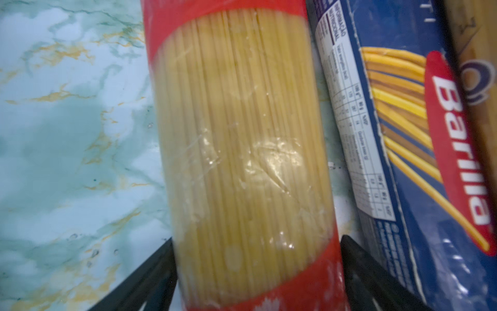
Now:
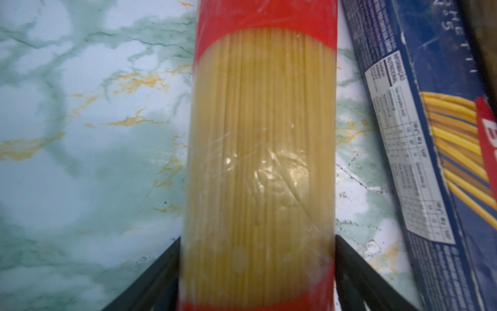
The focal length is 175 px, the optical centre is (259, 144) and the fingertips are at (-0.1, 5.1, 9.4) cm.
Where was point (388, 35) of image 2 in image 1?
out of view
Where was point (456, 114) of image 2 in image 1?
[399, 71]
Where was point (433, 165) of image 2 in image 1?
[374, 133]
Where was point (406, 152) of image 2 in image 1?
[349, 121]
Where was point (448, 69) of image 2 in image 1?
[393, 17]
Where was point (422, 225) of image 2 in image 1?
[366, 202]
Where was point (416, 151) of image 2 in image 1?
[358, 118]
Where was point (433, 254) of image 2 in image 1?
[376, 232]
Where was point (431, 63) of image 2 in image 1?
[372, 11]
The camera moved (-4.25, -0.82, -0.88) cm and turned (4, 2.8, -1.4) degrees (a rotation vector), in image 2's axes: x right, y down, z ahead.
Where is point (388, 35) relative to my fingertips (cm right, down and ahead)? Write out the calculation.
In image 1: out of view, so can't triangulate
Estimated depth ≈ 9.8 cm
Right of the camera ≈ 7.3 cm
Down from the camera ≈ -5.7 cm
From the fingertips = (right, down, depth) - fingertips = (7.3, -5.7, 9.8) - (-0.1, 5.1, 9.4) = (7.4, -10.8, 0.4) cm
If I closed now, would that point be between the fingertips? no
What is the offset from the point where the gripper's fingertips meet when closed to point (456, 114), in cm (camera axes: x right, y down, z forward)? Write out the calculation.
In image 1: (399, 71)
Lens distortion: small
Without the rotation = (399, 71) rotated by (-4, -2.8, 1.4) degrees = (384, 90)
Shift in x = 384 - 456 = -72 px
Pixels from centre = 384 - 259 = 125 px
Depth = (focal length × move right - pixels from centre × move ahead) / shift = (175 × (-4.25) - 125 × (-0.88)) / (-72) = (-743.75 - (-110)) / (-72) = -633.75 / (-72) = 8.8 cm
Right of the camera = (x - centre x) × depth / focal length = (456 - 259) × 8.8 / 175 = 9.9 cm
Down from the camera = (y - centre y) × depth / focal length = (114 - 144) × 8.8 / 175 = -1.5 cm
From the fingertips = (right, down, depth) - fingertips = (9.9, -1.5, 8.8) - (-0.1, 5.1, 9.4) = (10.0, -6.6, -0.6) cm
If I closed now, would that point be between the fingertips? no
